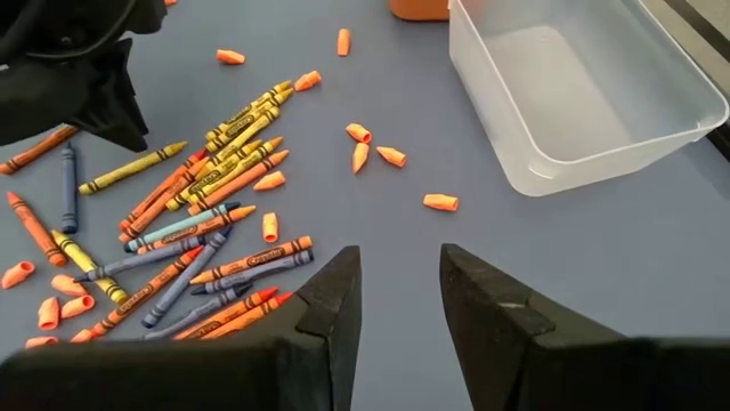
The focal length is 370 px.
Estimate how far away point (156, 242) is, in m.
0.281
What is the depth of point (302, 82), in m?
0.335
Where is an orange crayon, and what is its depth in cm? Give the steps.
Position in the image: (300, 244)
Edge pixels: (190, 282), (312, 240)
Apparent span = √((312 − 190)² + (282 − 240)²) = 129 px
Actual span ≈ 9.3 cm
Depth = focal length × actual span / apparent span = 370 × 9.3 / 129 = 26.7 cm
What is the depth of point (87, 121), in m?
0.272
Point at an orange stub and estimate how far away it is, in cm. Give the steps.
Position in the image: (49, 312)
Edge pixels: (49, 298), (49, 329)
Apparent span = 329 − 298 = 31 px
Actual span ≈ 2.2 cm
Depth = focal length × actual span / apparent span = 370 × 2.2 / 31 = 26.3 cm
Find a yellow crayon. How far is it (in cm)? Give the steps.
Position in the image: (105, 180)
Edge pixels: (79, 192), (186, 143)
Apparent span = √((186 − 79)² + (192 − 143)²) = 118 px
Actual span ≈ 9.3 cm
Depth = focal length × actual span / apparent span = 370 × 9.3 / 118 = 29.2 cm
